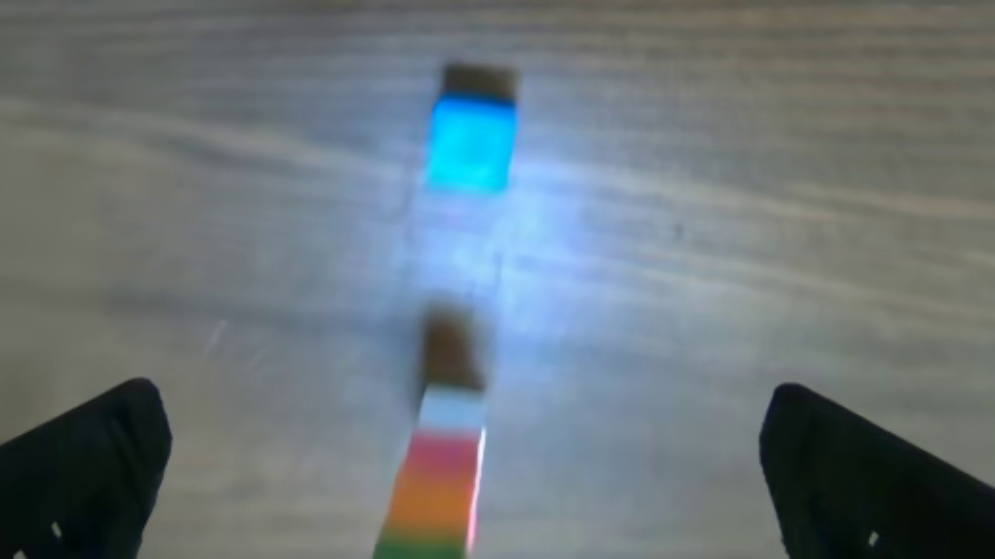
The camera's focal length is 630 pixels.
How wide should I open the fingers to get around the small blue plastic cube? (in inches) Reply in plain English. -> Around 1.1 inches across.
